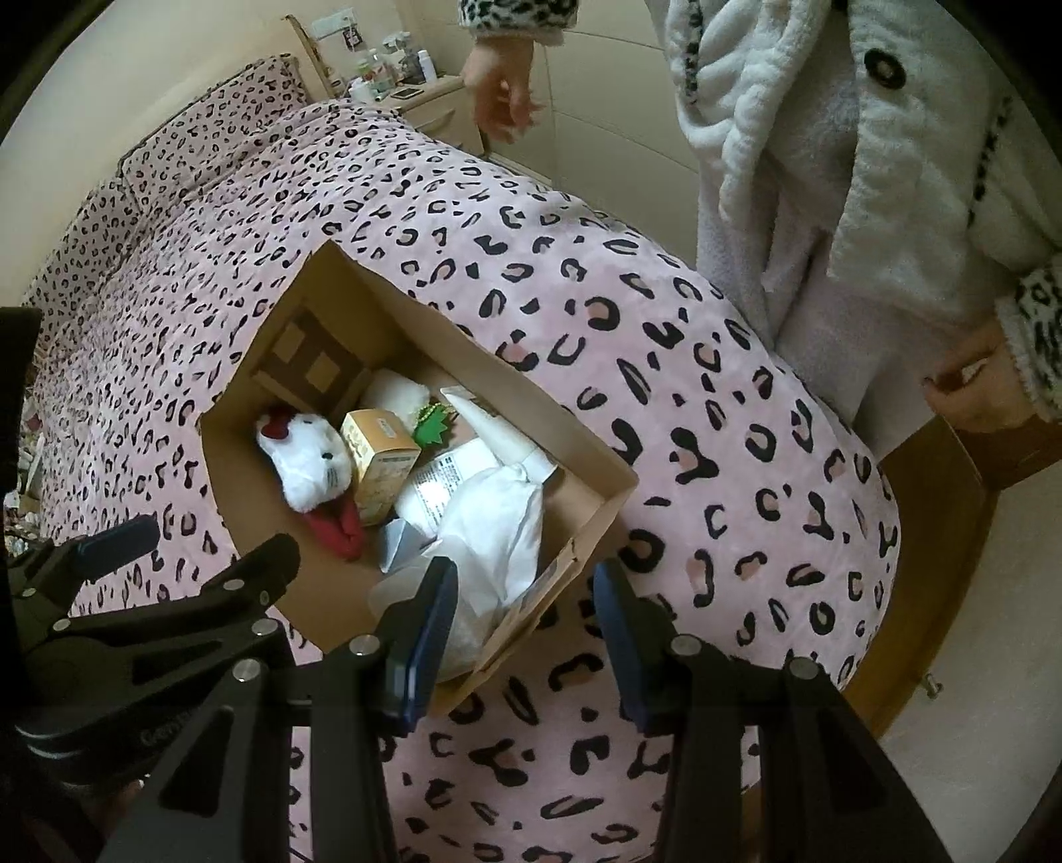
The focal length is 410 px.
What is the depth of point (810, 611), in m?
0.28
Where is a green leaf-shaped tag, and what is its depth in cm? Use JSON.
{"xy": [435, 427], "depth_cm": 33.0}
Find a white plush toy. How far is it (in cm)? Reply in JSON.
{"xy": [309, 459], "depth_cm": 23.9}
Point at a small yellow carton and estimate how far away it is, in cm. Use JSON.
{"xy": [378, 452], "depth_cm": 26.2}
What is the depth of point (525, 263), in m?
0.40
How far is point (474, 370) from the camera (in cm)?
24.9
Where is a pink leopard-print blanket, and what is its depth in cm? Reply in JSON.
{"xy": [696, 411], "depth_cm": 33.1}
